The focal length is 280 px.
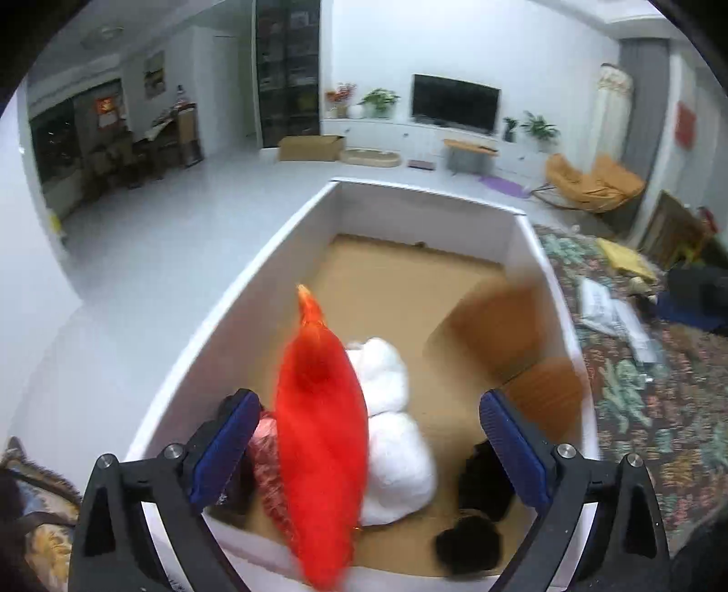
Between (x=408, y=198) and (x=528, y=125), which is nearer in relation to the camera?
(x=408, y=198)

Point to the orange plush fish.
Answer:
(321,446)

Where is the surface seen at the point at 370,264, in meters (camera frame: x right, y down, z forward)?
(0.003, -0.073, 0.420)

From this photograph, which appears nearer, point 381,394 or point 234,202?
point 381,394

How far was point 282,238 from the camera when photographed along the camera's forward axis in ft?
1.008

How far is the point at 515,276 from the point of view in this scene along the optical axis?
0.367 m

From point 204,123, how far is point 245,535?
4268 mm

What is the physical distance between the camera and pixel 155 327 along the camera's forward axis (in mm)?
1037

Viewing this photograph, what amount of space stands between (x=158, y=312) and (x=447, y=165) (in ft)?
8.671

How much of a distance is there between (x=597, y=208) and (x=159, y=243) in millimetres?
3168

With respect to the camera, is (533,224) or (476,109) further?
(476,109)

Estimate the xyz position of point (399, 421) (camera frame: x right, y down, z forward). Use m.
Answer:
(0.023, 0.079, 0.194)

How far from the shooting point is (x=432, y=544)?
6.60 inches

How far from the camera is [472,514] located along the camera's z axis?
0.180 metres

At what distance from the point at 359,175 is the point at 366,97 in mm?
1045

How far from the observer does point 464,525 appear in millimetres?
172

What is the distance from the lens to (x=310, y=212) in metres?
0.354

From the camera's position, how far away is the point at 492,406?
98mm
